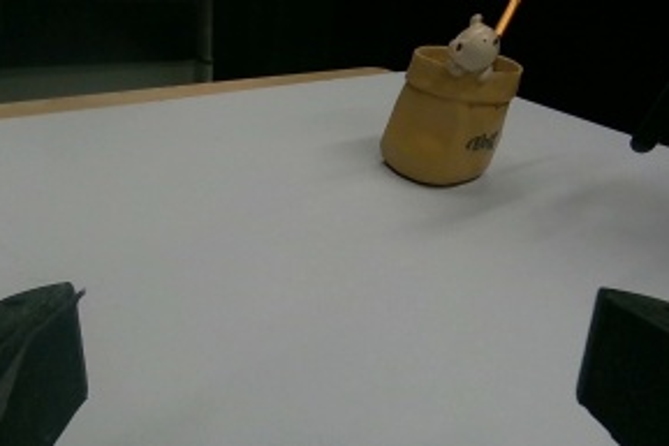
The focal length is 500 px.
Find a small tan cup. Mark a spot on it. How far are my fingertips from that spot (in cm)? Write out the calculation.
Where the fingertips would meet: at (323, 311), depth ≈ 11.4 cm
Small tan cup: at (445, 123), depth ≈ 32.6 cm
Ahead = object depth - fingertip depth = 32.6 - 11.4 = 21.2 cm
Right of the fingertips ≈ 9.8 cm
Down from the fingertips ≈ -10.8 cm
Total distance = sqrt(ahead^2 + right^2 + down^2) = sqrt(21.2^2 + 9.8^2 + (-10.8)^2) = 25.7 cm
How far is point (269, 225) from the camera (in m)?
0.288
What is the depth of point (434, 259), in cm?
27.7
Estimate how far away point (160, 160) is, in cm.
34.4
